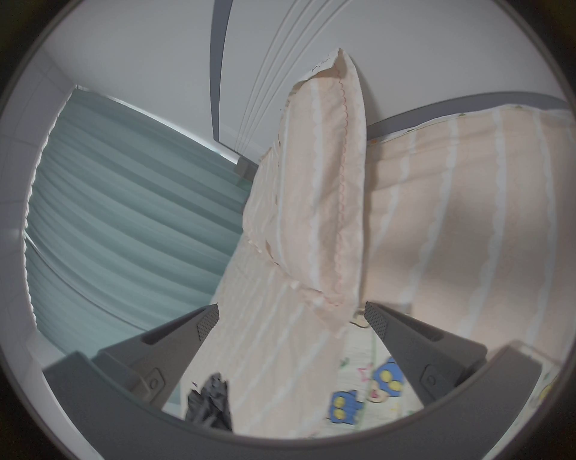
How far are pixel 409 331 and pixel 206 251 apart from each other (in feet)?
4.487

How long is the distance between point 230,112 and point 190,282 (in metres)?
1.285

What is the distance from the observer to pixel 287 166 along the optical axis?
26.3cm

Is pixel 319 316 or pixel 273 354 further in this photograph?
pixel 273 354

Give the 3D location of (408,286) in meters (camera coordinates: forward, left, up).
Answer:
(0.149, -0.143, -0.067)

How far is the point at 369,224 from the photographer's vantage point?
237 millimetres

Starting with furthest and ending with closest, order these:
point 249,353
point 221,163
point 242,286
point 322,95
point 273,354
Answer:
point 221,163
point 242,286
point 249,353
point 273,354
point 322,95

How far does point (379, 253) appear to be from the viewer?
0.202 meters

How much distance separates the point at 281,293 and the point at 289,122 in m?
0.366

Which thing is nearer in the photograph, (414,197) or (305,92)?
(414,197)

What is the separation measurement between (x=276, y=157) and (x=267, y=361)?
0.498 metres

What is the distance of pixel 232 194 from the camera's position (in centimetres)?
129.7

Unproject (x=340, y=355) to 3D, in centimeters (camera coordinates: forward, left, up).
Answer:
(16.7, -7.1, -16.9)

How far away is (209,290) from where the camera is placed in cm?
123.6

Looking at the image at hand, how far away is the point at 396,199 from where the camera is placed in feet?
0.685

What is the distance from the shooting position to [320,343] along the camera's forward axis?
0.657ft

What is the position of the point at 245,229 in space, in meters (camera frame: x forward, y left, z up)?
(0.662, 0.185, 0.001)

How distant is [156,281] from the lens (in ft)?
3.384

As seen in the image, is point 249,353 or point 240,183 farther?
point 240,183

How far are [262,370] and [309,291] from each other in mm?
215

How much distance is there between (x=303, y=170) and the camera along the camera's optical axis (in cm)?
23.4

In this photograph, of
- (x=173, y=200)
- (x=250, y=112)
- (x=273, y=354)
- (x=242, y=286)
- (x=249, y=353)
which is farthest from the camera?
(x=173, y=200)

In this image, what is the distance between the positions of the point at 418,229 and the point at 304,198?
166mm
